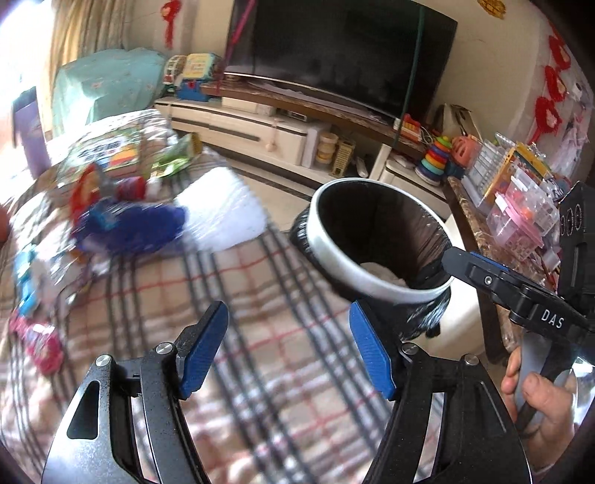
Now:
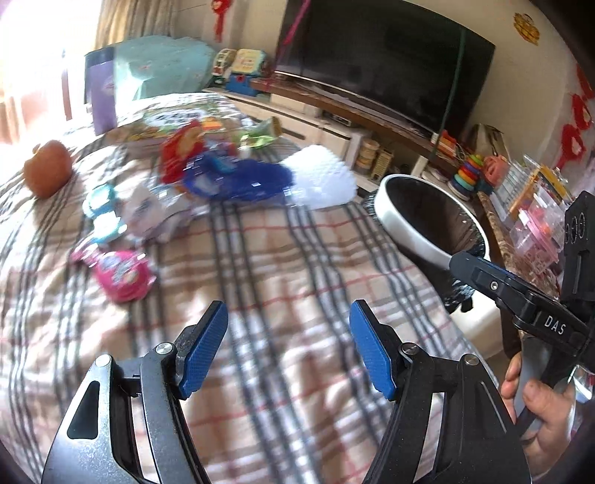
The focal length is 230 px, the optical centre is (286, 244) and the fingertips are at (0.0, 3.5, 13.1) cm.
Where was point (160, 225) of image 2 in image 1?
[58, 299]
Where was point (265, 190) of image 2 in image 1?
[152, 242]
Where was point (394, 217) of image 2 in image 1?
[324, 245]
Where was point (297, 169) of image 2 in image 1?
[188, 209]
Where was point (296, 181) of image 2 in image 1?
[188, 223]
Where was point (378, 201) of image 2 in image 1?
[310, 220]
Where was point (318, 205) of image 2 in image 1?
[223, 245]
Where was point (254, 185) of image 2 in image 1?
[140, 238]
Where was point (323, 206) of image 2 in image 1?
[231, 244]
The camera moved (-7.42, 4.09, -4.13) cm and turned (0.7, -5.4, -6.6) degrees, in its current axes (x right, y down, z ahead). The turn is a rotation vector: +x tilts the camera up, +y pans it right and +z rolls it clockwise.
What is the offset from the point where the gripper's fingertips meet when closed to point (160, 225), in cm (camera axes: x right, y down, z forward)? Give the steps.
Match in image 1: (58, 299)
Lens distortion: too large to triangulate
Estimated depth ≈ 16.6 cm
Right of the camera ≈ -10.2 cm
Down from the camera ≈ -1.6 cm
Offset = (right, down, depth) − fingertips = (-10.2, -1.6, 16.6) − (0.0, 3.5, 13.1) = (-10.2, -5.1, 3.5) cm
Between the fingers? no
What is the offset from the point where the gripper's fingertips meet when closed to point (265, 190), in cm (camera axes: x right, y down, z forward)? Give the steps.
Match in image 1: (152, 242)
Lens distortion: too large to triangulate
Estimated depth ≈ 22.0 cm
Right of the camera ≈ -2.1 cm
Down from the camera ≈ -5.3 cm
Offset = (right, down, depth) − fingertips = (-2.1, -5.3, 22.0) − (0.0, 3.5, 13.1) = (-2.1, -8.8, 8.9) cm
Between the fingers? no
